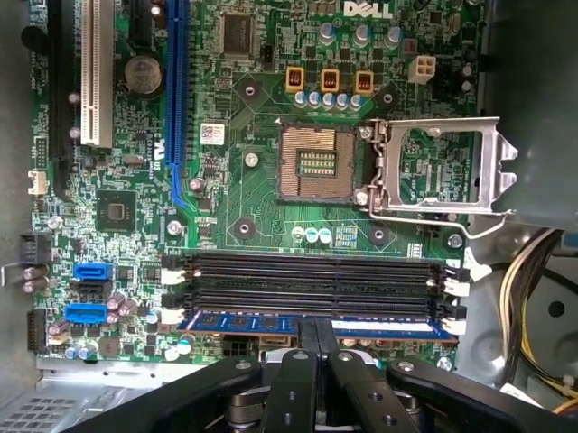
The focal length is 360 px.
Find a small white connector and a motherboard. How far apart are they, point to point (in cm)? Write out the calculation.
Small white connector: pixel (422, 68), depth: about 18.2 cm
Motherboard: pixel (205, 146), depth: about 19.7 cm
Gap in the image plane: about 12.1 cm
Depth gap = 19.7 - 18.2 = 1.5 cm
Distance = sqrt(gap in the image plane^2 + depth gap^2) = sqrt(12.1^2 + 1.5^2) = 12.2 cm
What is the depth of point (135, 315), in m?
0.204
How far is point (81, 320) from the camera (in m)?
0.198
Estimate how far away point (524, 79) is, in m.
0.170
